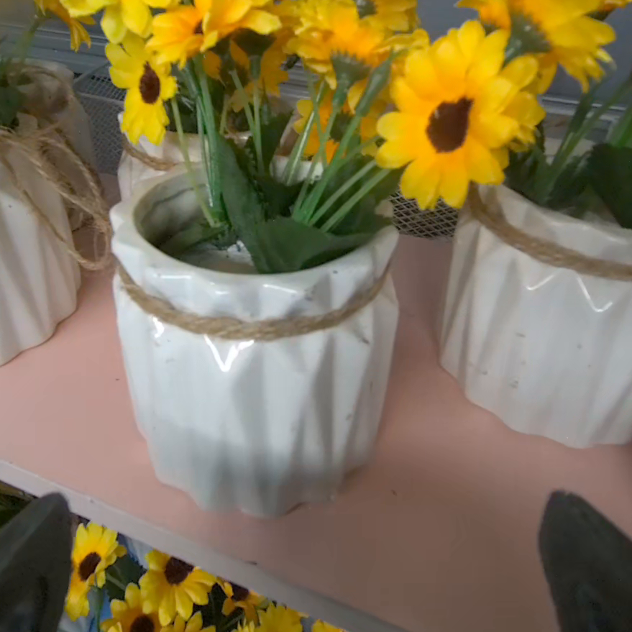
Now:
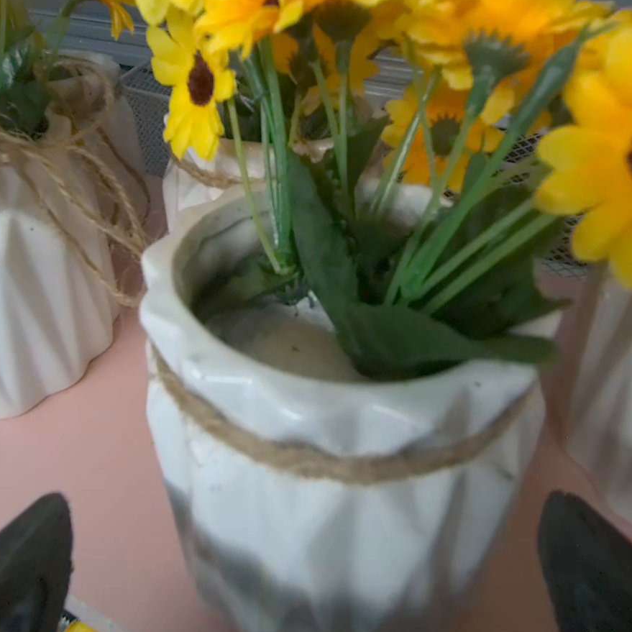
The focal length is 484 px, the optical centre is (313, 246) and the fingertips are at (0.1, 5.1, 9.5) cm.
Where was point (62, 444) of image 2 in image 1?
[40, 388]
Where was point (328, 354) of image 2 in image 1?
[245, 268]
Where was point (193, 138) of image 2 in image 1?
[145, 128]
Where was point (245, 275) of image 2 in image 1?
[188, 229]
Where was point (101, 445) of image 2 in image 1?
[73, 385]
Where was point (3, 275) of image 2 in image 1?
out of view
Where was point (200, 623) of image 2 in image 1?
[160, 491]
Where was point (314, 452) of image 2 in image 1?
[233, 320]
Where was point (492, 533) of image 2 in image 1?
[359, 383]
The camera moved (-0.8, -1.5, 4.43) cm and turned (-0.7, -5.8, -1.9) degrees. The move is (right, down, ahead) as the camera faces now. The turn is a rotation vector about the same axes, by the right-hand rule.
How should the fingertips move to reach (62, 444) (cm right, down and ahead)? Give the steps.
Same point in image 1: (40, 388)
Lens distortion: small
Corrected for the turn = (40, 388) rotated by (0.7, 5.8, 1.9) degrees = (98, 367)
Disparity in y = 367 - 444 = -77 px
Pixels from centre = 367 - 246 = 121 px
Depth = (focal length · move down - pixels from centre · move ahead) / disparity = (484 · (-1.5) - 121 · 4.43) / (-77) = (-726 - 536.03) / (-77) = -1262.03 / (-77) = 16.4 cm
Right of the camera ≈ -8.5 cm
Down from the camera ≈ 6.3 cm
From the fingertips = (right, down, depth) - fingertips = (-8.5, 6.3, 16.4) - (0.1, 5.1, 9.5) = (-8.6, 1.2, 6.9) cm
If I closed now, would that point be between the fingertips? no
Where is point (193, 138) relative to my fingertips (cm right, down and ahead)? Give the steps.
Same point in image 1: (145, 128)
Lens distortion: small, but non-square pixels can throw off triangulation
Estimated depth ≈ 12.3 cm
Right of the camera ≈ -3.0 cm
Down from the camera ≈ -2.6 cm
From the fingertips = (right, down, depth) - fingertips = (-3.0, -2.6, 12.3) - (0.1, 5.1, 9.5) = (-3.1, -7.7, 2.8) cm
If I closed now, would that point be between the fingertips? no
